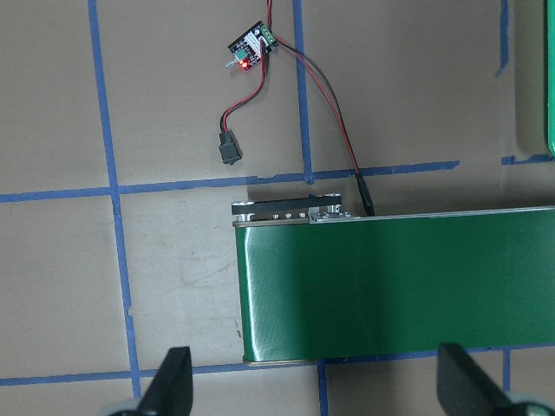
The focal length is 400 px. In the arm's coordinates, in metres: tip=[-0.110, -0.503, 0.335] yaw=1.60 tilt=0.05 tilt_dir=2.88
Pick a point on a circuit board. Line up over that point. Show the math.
Circuit board: pixel (245, 48)
Where the gripper would land: (290, 247)
Error right in the image ≈ -0.045 m
Error up in the image ≈ 0.227 m
Image right, in the arm's axes = (cos(yaw), sin(yaw)) = (cos(1.60), sin(1.60)) = (-0.029, 1.000)
Image up, in the arm's axes = (-sin(yaw), cos(yaw)) = (-1.000, -0.029)
Move = error right × image right + error up × image up = -0.045 × (-0.029, 1.000) + 0.227 × (-1.000, -0.029) = (-0.226, -0.052) m
New position = tip + move = (-0.110, -0.503) + (-0.226, -0.052) = (-0.336, -0.555) m
Distance to move = √((-0.226)² + (-0.052)²) = 0.232 m
Already lined up (within 0.02 m)? 0.232 ≥ 0.02, so no
